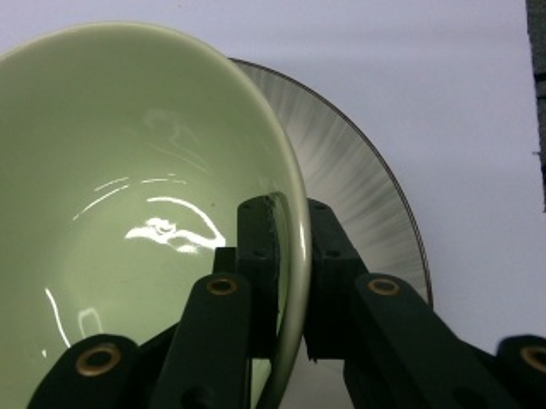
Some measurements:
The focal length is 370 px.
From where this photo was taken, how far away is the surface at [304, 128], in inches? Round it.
5
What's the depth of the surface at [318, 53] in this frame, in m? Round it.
0.17
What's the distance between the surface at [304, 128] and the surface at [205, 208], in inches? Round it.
2
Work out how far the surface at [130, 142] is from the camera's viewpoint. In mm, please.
158
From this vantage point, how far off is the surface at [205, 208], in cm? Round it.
16
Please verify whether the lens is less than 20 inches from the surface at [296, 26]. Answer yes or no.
Yes
